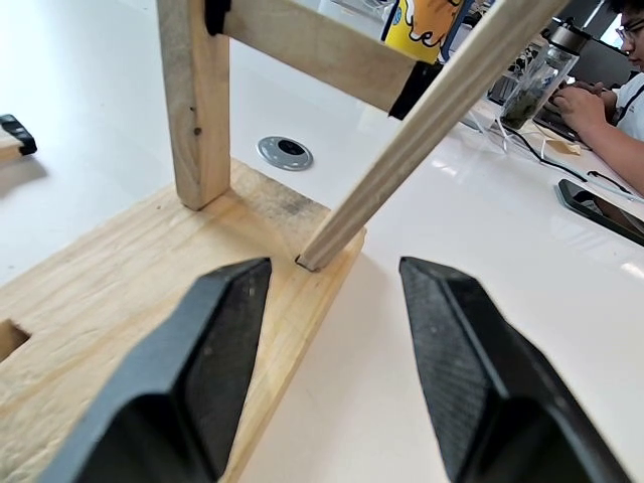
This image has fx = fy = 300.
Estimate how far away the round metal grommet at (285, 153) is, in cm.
30.5
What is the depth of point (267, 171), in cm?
29.4
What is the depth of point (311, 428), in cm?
15.8
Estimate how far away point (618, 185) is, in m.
0.604
